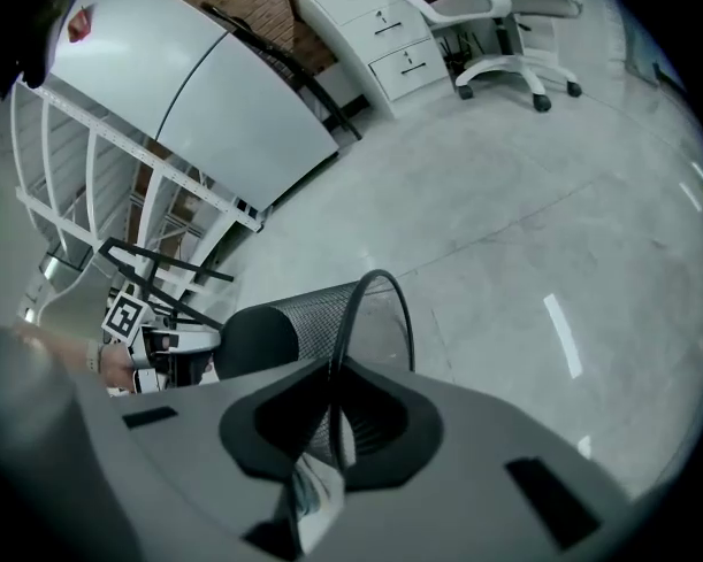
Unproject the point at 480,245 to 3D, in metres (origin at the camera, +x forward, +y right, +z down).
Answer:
(0.286, 0.244, -0.066)

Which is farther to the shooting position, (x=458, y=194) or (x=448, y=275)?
(x=458, y=194)

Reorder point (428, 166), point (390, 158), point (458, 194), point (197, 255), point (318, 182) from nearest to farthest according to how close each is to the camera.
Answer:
point (458, 194), point (428, 166), point (390, 158), point (318, 182), point (197, 255)

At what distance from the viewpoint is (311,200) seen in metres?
0.680

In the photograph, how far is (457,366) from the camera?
0.243m

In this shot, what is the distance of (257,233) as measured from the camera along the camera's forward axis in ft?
2.908

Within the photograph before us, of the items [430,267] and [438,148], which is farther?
[438,148]

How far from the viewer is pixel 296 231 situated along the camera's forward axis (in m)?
0.646

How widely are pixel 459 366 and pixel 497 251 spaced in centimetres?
21.1

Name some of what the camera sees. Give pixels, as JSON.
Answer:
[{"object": "wastebasket", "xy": [302, 323]}]

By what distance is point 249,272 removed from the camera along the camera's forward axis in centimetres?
75.7

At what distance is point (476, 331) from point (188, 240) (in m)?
2.329

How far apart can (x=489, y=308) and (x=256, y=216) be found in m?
1.062

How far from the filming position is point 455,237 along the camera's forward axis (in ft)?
1.042

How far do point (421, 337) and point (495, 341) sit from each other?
0.399ft

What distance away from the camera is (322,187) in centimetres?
66.9

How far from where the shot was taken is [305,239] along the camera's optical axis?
0.589 meters

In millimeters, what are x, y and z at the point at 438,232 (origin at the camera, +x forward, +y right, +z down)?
(339, 184, -100)
